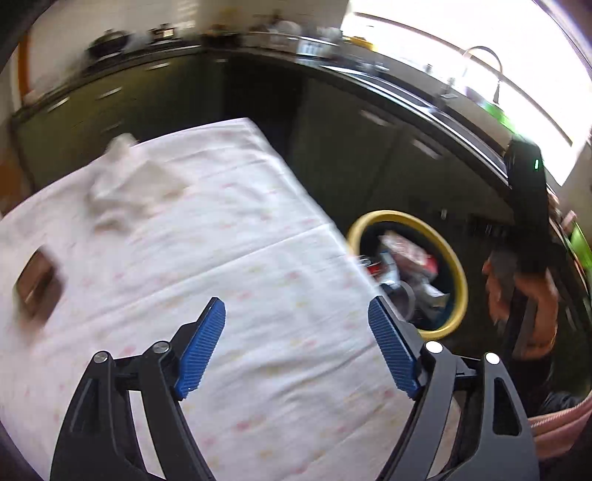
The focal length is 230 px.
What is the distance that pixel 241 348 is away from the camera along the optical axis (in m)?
0.161

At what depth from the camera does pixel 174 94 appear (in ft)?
3.400

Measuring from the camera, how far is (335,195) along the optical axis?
86.8cm

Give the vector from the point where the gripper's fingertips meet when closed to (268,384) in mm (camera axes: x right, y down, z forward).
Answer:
(-19, 71, 17)

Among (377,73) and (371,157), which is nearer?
(371,157)

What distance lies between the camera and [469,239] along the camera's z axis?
21.06 inches

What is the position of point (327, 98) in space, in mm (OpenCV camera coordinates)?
(115, -494, 657)

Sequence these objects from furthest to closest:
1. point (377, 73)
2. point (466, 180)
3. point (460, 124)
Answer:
point (377, 73) > point (460, 124) > point (466, 180)

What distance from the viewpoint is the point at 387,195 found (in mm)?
695

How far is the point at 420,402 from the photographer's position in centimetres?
4.6

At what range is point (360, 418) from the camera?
0.139 meters

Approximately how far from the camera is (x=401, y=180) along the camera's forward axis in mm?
629

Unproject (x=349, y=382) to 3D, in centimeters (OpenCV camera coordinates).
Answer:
(4.6, 11.4, 15.8)

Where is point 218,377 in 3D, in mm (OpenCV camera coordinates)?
(-56, 100, 143)

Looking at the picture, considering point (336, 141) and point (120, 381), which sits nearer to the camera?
point (120, 381)

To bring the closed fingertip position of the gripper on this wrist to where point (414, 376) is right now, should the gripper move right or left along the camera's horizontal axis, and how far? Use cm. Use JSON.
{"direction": "right", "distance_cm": 4.2}

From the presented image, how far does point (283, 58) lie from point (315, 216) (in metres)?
0.829

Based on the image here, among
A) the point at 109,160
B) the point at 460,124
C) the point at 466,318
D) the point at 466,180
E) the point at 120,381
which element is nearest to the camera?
the point at 120,381

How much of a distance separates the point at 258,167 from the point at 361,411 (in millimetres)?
307

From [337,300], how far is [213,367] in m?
0.123

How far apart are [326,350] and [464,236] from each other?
62.4 centimetres

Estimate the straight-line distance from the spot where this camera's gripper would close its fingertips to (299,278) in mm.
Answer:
80

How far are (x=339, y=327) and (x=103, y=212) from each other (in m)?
0.282

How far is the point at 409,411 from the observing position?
5.67 inches

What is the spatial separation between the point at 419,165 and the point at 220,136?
540 mm

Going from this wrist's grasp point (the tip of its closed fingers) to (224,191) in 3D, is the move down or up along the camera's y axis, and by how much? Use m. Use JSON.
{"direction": "up", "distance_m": 0.097}

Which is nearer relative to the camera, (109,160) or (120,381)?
(120,381)
